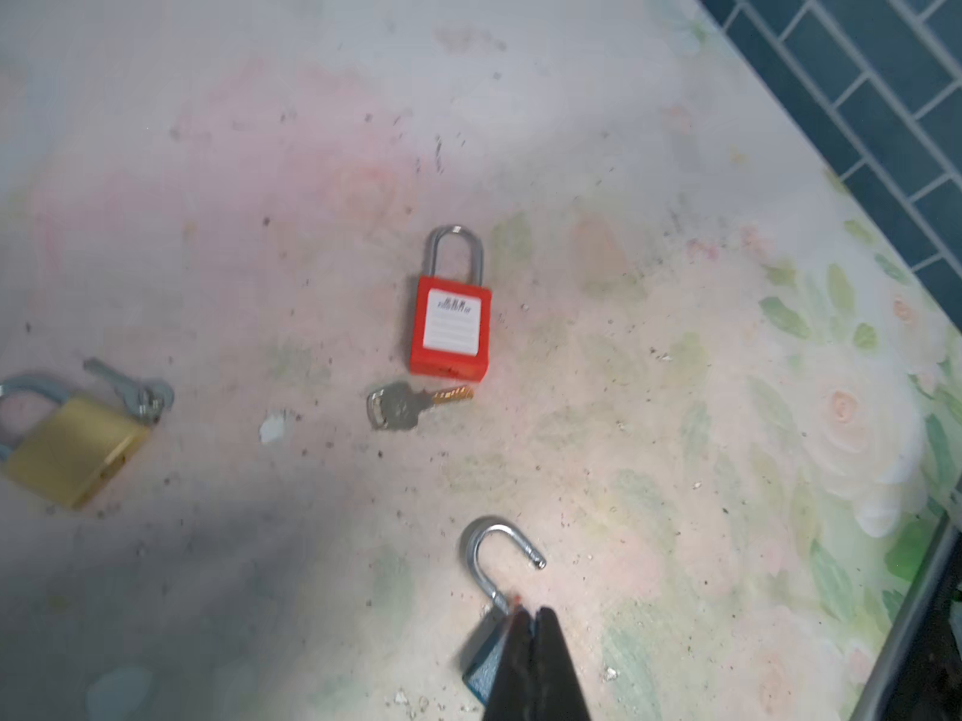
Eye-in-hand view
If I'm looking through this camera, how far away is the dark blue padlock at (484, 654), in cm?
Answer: approximately 18.3 centimeters
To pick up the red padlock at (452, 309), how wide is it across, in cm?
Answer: approximately 3.7 centimeters
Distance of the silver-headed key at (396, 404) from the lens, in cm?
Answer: approximately 20.6 centimeters
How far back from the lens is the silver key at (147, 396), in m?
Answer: approximately 0.175 meters
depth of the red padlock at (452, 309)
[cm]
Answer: approximately 21.0 centimeters
